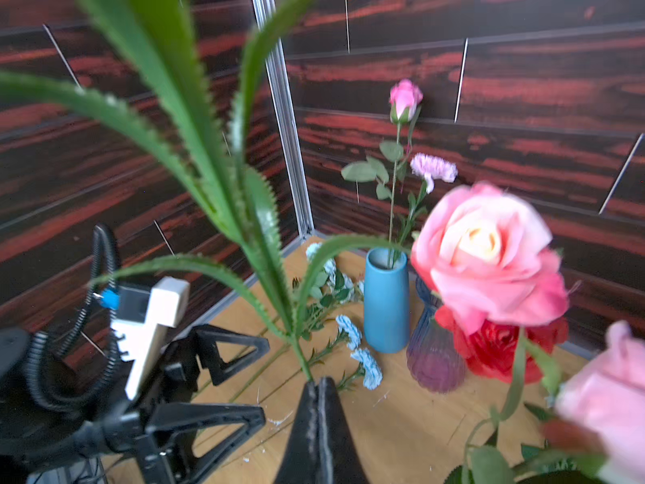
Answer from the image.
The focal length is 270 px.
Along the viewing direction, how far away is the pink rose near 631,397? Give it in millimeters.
Depth: 116 mm.
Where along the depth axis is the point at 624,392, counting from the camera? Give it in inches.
The camera is 4.7 in from the point at 624,392.
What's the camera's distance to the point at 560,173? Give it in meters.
The point at 560,173 sits about 0.436 m away.
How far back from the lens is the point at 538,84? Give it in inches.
15.6 in or so.
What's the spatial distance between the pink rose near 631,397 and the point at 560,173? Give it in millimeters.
I get 432 mm.
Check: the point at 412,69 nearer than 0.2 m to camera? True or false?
False.
